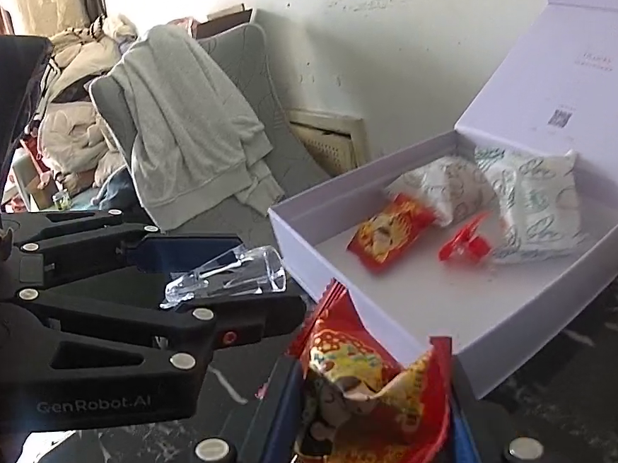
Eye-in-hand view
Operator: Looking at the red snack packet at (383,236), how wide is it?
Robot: 1.5 inches
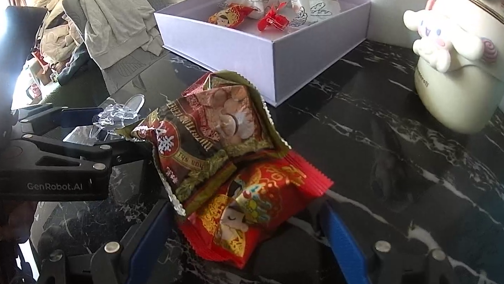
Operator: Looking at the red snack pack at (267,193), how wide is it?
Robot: 1.4 inches
